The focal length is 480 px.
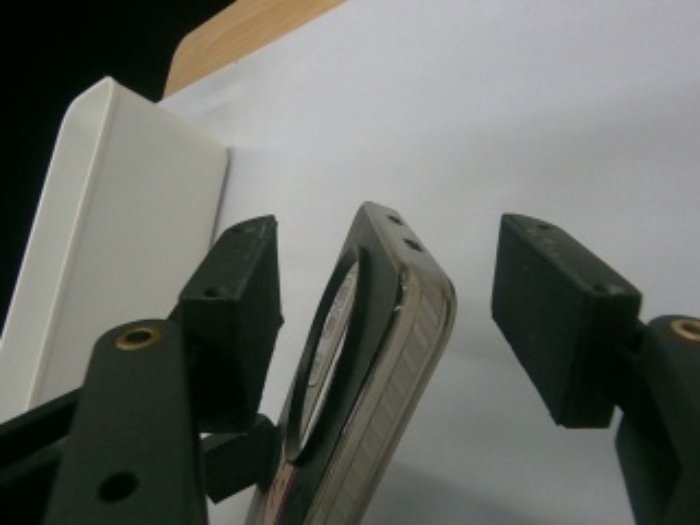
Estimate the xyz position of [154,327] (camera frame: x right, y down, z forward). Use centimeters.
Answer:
(-3.1, 1.0, 7.6)

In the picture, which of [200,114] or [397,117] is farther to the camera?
[200,114]

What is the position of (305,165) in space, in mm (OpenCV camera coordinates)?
(-29, -62, 304)

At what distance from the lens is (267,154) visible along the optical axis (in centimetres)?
33.7

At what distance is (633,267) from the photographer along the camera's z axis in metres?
0.161

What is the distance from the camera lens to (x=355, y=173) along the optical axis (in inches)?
10.57

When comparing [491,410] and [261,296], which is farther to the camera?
[491,410]

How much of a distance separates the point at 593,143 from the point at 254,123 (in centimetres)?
25.2

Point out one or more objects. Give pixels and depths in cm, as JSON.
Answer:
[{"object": "case", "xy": [372, 362], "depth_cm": 7.7}]

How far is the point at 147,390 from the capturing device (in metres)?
0.062

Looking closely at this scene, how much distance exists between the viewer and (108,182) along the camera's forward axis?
293mm

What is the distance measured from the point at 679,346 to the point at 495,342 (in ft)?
0.399

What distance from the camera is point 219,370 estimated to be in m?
0.081

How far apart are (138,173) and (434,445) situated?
0.244 m

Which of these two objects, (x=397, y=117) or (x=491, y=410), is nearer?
(x=491, y=410)

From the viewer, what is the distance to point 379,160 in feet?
0.846

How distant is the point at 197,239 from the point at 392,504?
0.739ft

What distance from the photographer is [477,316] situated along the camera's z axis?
19.6 centimetres
